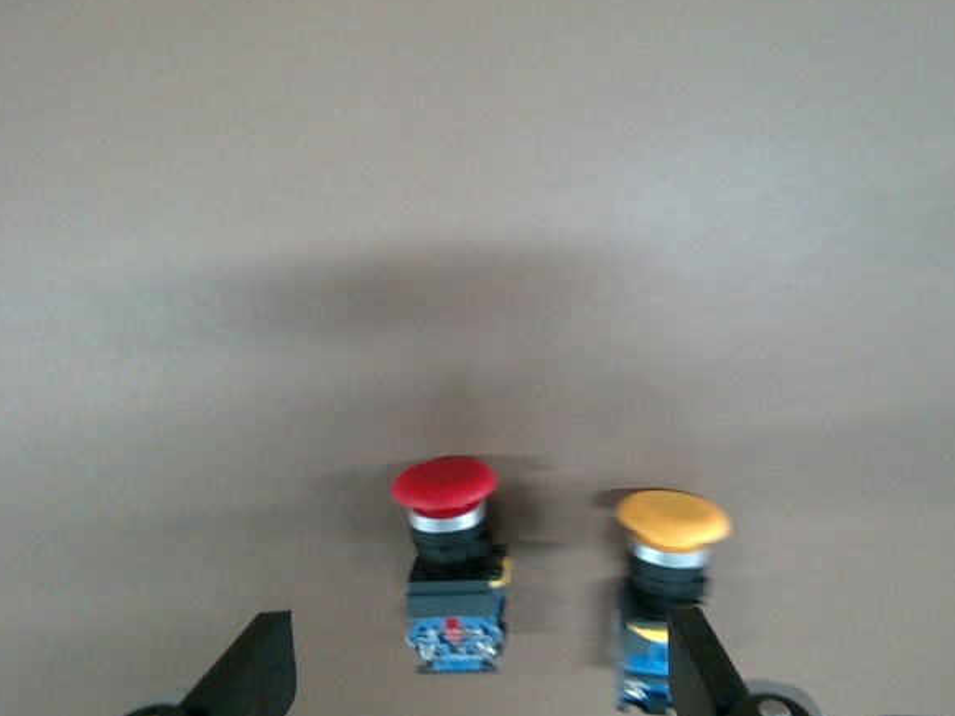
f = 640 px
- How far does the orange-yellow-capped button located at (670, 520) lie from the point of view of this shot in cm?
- 22.8 cm.
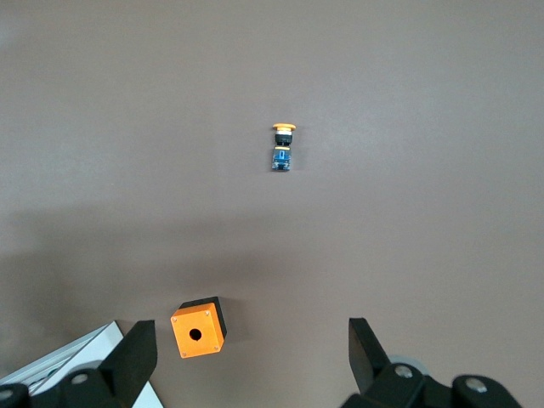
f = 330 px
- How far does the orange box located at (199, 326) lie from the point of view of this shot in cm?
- 56.1 cm.
